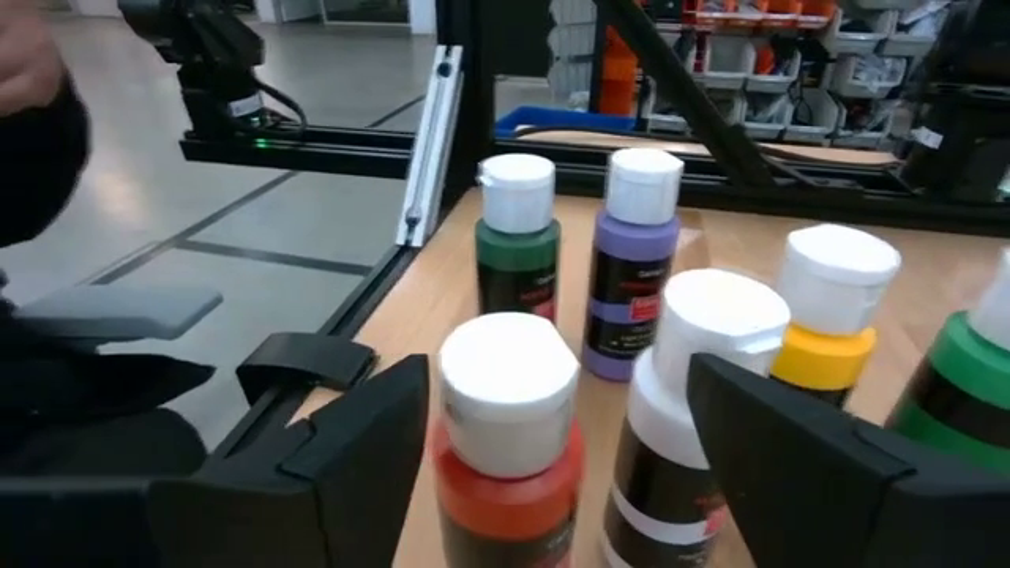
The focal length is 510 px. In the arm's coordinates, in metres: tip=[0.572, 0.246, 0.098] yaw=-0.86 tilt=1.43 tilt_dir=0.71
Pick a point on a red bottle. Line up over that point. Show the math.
Red bottle: pixel (505, 434)
Where the gripper would land: (556, 374)
Error right in the picture ≈ -0.010 m
Error up in the picture ≈ -0.018 m
Picture right, in the arm's axes = (cos(yaw), sin(yaw)) = (cos(-0.86), sin(-0.86)) = (0.652, -0.758)
Picture up, in the arm's axes = (-sin(yaw), cos(yaw)) = (0.758, 0.652)
Move = error right × picture right + error up × picture up = -0.010 × (0.652, -0.758) + (-0.018) × (0.758, 0.652) = (-0.020, -0.004) m
Goal = tip + move = (0.572, 0.246) + (-0.020, -0.004) = (0.552, 0.242) m
Length of the move = √((-0.020)² + (-0.004)²) = 0.02040 m
Lined up before moving (within 0.02 m)? 0.02040 ≥ 0.02, so no
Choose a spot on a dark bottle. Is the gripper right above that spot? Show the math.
Dark bottle: pixel (518, 261)
Where the gripper would land: (556, 374)
Error right in the picture ≈ -0.006 m
Error up in the picture ≈ 0.086 m
Picture right, in the arm's axes = (cos(yaw), sin(yaw)) = (cos(-0.86), sin(-0.86)) = (0.652, -0.758)
Picture up, in the arm's axes = (-sin(yaw), cos(yaw)) = (0.758, 0.652)
Move = error right × picture right + error up × picture up = -0.006 × (0.652, -0.758) + 0.086 × (0.758, 0.652) = (0.061, 0.061) m
Goal = tip + move = (0.572, 0.246) + (0.061, 0.061) = (0.633, 0.307) m
Length of the move = √(0.061² + 0.061²) = 0.086 m
Lined up (within 0.02 m)? 0.086 ≥ 0.02, so no
